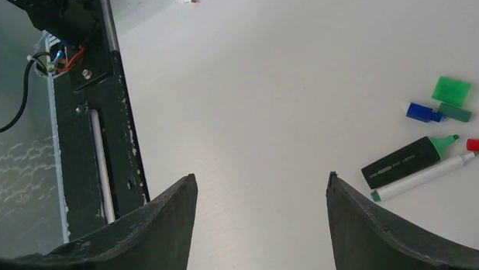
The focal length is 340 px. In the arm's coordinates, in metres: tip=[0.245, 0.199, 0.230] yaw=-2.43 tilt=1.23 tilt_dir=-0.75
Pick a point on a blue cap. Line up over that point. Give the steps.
Blue cap: at (418, 112)
Spot straight below the gripper: (321, 226)
Offset right in the picture ~ 0.107 m
Offset up in the picture ~ 0.110 m
Picture right, in the arm's axes = (cos(yaw), sin(yaw)) = (cos(-2.43), sin(-2.43)) = (-0.757, -0.653)
Picture up, in the arm's axes = (-sin(yaw), cos(yaw)) = (0.653, -0.757)
Move = offset right * picture right + offset up * picture up = 0.107 * (-0.757, -0.653) + 0.110 * (0.653, -0.757) = (-0.009, -0.153) m
Goal = tip + move = (0.245, 0.199) + (-0.009, -0.153) = (0.236, 0.046) m
Length of the move = sqrt((-0.009)**2 + (-0.153)**2) = 0.153 m
Lined up already (within 0.02 m)? 0.153 >= 0.02, so no
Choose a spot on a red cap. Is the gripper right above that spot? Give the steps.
Red cap: at (476, 145)
Spot straight below the gripper: (321, 226)
Offset right in the picture ~ 0.154 m
Offset up in the picture ~ 0.072 m
Picture right, in the arm's axes = (cos(yaw), sin(yaw)) = (cos(-2.43), sin(-2.43)) = (-0.757, -0.653)
Picture up, in the arm's axes = (-sin(yaw), cos(yaw)) = (0.653, -0.757)
Move = offset right * picture right + offset up * picture up = 0.154 * (-0.757, -0.653) + 0.072 * (0.653, -0.757) = (-0.070, -0.155) m
Goal = tip + move = (0.245, 0.199) + (-0.070, -0.155) = (0.175, 0.044) m
Length of the move = sqrt((-0.070)**2 + (-0.155)**2) = 0.170 m
Lined up (within 0.02 m)? 0.170 >= 0.02, so no
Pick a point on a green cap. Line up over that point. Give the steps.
Green cap: at (450, 91)
Spot straight below the gripper: (321, 226)
Offset right in the picture ~ 0.141 m
Offset up in the picture ~ 0.131 m
Picture right, in the arm's axes = (cos(yaw), sin(yaw)) = (cos(-2.43), sin(-2.43)) = (-0.757, -0.653)
Picture up, in the arm's axes = (-sin(yaw), cos(yaw)) = (0.653, -0.757)
Move = offset right * picture right + offset up * picture up = 0.141 * (-0.757, -0.653) + 0.131 * (0.653, -0.757) = (-0.021, -0.191) m
Goal = tip + move = (0.245, 0.199) + (-0.021, -0.191) = (0.224, 0.008) m
Length of the move = sqrt((-0.021)**2 + (-0.191)**2) = 0.192 m
Lined up already (within 0.02 m)? 0.192 >= 0.02, so no
